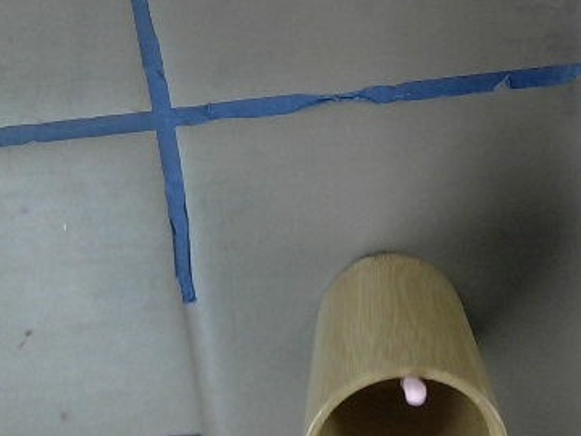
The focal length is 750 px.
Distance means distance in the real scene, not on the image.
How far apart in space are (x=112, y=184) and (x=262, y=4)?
12.4cm

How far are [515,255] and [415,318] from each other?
0.331 ft

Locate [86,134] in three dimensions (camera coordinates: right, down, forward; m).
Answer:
(-0.105, -0.044, 0.401)

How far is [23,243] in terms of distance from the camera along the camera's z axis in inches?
16.57

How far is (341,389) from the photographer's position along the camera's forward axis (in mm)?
287

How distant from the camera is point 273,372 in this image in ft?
1.407

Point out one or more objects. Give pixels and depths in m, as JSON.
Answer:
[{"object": "cylinder", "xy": [402, 431], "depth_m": 0.375}]

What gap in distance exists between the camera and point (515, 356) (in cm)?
41.3

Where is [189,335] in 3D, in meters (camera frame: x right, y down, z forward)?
(-0.055, 0.064, 0.427)

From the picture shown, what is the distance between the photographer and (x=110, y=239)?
1.364 feet

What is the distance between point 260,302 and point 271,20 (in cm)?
15.2

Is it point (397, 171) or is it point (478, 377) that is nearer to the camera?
point (478, 377)

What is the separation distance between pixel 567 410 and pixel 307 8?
0.876 feet

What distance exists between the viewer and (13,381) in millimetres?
445

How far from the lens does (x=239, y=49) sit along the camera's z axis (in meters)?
0.380

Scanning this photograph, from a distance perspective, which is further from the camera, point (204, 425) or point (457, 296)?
point (204, 425)

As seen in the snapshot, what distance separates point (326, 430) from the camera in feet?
1.096
